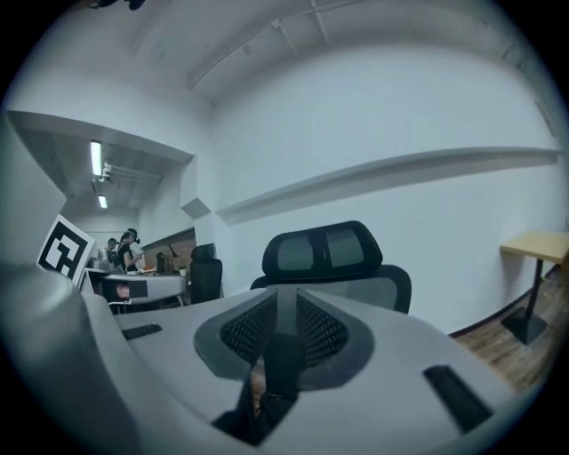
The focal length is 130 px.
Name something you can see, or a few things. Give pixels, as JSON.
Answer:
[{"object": "narrow slit", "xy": [286, 297]}]

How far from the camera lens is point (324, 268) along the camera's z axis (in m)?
0.374

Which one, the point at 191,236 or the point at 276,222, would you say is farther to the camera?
the point at 191,236

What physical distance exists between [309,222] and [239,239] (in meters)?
0.694

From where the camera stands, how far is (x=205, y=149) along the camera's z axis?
1.232m

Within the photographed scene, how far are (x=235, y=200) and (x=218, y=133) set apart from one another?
2.996ft

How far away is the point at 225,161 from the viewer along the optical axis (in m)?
1.167

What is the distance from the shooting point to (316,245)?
1.342 ft

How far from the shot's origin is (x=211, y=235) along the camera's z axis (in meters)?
1.213

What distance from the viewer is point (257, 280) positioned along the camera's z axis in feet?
1.457

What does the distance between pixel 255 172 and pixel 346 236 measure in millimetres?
873

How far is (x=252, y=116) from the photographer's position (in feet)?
3.391

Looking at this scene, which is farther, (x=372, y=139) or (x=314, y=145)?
(x=314, y=145)

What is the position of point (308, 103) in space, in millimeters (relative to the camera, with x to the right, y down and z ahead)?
(174, -922, 799)

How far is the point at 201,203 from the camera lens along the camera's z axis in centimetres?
115.7

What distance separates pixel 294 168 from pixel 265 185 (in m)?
0.247

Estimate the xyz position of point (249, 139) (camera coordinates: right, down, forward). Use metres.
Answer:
(-0.319, -0.752, 1.039)

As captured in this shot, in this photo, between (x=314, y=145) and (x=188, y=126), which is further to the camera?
(x=188, y=126)
